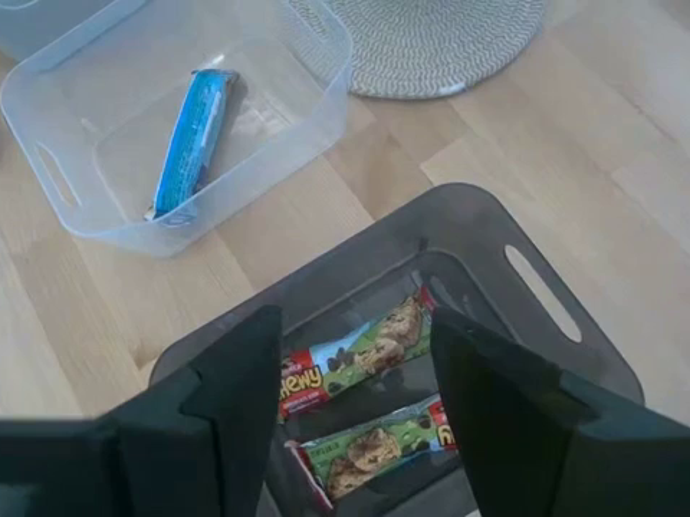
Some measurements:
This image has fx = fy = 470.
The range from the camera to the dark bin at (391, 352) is 27 centimetres.
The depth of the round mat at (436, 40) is 35 centimetres.
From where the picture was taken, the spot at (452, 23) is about 35 centimetres away.
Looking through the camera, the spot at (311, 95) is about 35 centimetres away.
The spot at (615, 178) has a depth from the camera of 32 centimetres.
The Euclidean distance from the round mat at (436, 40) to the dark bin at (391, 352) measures 23 centimetres.
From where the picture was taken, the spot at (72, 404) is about 30 centimetres away.
